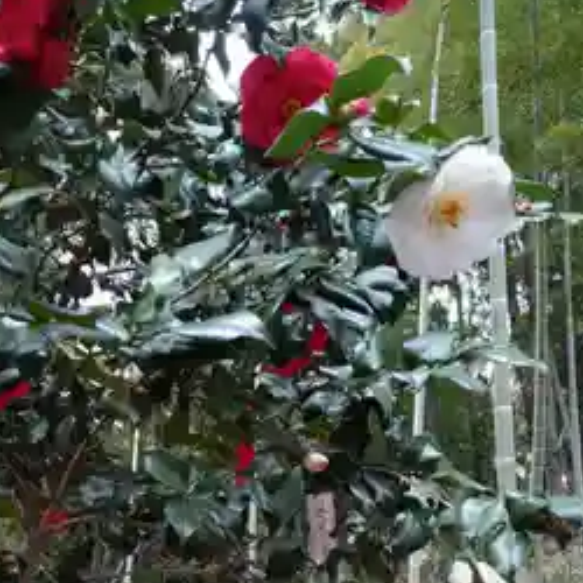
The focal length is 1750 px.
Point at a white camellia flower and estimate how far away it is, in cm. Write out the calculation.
Position in the image: (453, 215)
Endpoints: (402, 267), (504, 164)
Apparent size = √((504 − 402)² + (267 − 164)²) = 145 px
Real size ≈ 8.8 cm
Depth = focal length × real size ÷ apparent size = 1750 × 8.8 ÷ 145 = 106.2 cm
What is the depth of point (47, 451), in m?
1.316
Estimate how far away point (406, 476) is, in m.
1.249
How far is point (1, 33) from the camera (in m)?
0.875
